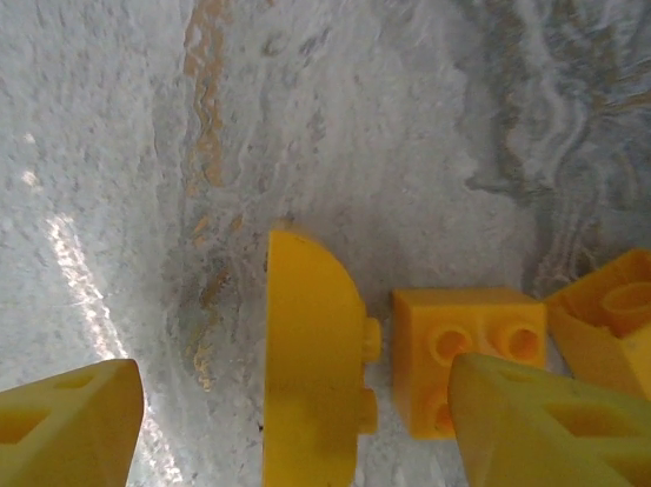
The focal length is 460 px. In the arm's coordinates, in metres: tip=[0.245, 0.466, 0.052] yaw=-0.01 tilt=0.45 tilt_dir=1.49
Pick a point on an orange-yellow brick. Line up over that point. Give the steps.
Orange-yellow brick: at (439, 322)
Going straight down, the gripper lands at: (296, 379)
Offset right in the image ≈ 0.033 m
Offset up in the image ≈ 0.007 m
Image right, in the arm's axes = (cos(yaw), sin(yaw)) = (cos(-0.01), sin(-0.01)) = (1.000, -0.010)
Image up, in the arm's axes = (-sin(yaw), cos(yaw)) = (0.010, 1.000)
Move = offset right · image right + offset up · image up = 0.033 · (1.000, -0.010) + 0.007 · (0.010, 1.000) = (0.033, 0.007) m
Goal = tip + move = (0.245, 0.466) + (0.033, 0.007) = (0.278, 0.473) m
Length of the move = √(0.033² + 0.007²) = 0.034 m
Lined up to begin with (within 0.02 m)? 0.034 ≥ 0.02, so no
